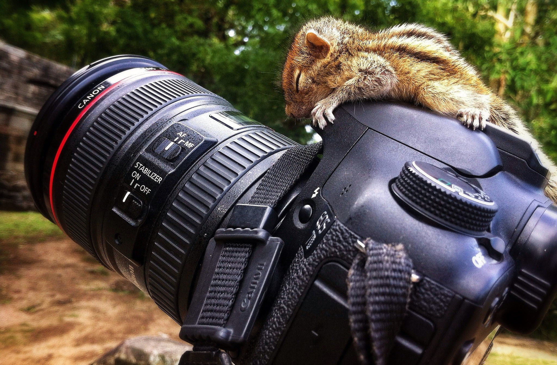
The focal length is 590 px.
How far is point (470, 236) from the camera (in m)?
0.173
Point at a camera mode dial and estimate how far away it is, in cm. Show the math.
Location: (444, 198)
Opposite edges: (399, 175), (490, 221)
Span in the image = sqrt((490 - 399)**2 + (221 - 175)**2) = 102 px
True span ~ 3.0 cm
Distance from the camera = focal length * true span / span in the image = 590 * 3.0 / 102 = 17.4 cm
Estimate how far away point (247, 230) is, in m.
0.202
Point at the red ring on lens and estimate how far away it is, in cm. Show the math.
Location: (72, 128)
Opposite edges: (50, 210), (149, 69)
Span in the image = sqrt((149 - 50)**2 + (210 - 69)**2) = 172 px
True span ~ 7.9 cm
Distance from the camera = focal length * true span / span in the image = 590 * 7.9 / 172 = 27.1 cm
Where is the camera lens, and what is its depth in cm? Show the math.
Location: (143, 169)
Opposite edges: (52, 96), (216, 227)
Span in the image = sqrt((216 - 52)**2 + (227 - 96)**2) = 210 px
True span ~ 9.1 cm
Distance from the camera = focal length * true span / span in the image = 590 * 9.1 / 210 = 25.6 cm
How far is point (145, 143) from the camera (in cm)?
25.2
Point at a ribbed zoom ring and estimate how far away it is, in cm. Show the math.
Location: (200, 210)
Opposite edges: (149, 293), (255, 131)
Span in the image = sqrt((255 - 149)**2 + (293 - 131)**2) = 194 px
True span ~ 7.7 cm
Distance from the camera = focal length * true span / span in the image = 590 * 7.7 / 194 = 23.4 cm
